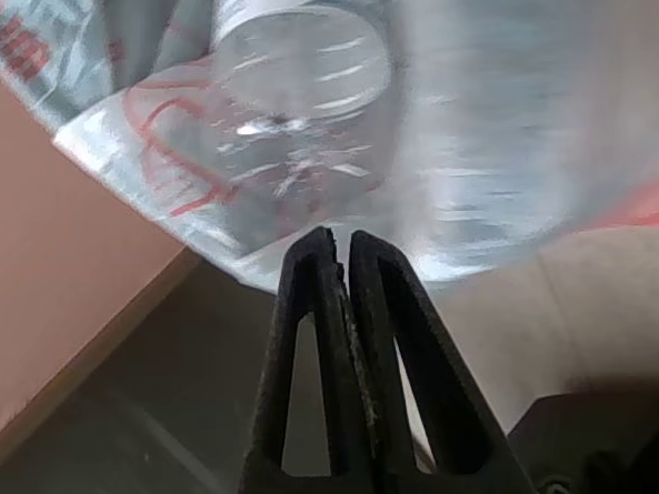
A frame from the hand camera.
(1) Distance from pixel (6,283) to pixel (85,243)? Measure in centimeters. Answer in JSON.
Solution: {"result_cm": 8}
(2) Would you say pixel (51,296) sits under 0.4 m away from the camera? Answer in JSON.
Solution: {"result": false}
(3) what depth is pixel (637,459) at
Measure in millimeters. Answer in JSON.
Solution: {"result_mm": 480}
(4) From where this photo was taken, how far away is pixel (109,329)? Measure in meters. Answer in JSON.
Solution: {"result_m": 0.69}
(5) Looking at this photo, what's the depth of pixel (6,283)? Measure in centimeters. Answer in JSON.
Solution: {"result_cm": 61}
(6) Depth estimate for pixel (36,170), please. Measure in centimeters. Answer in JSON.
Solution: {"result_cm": 62}
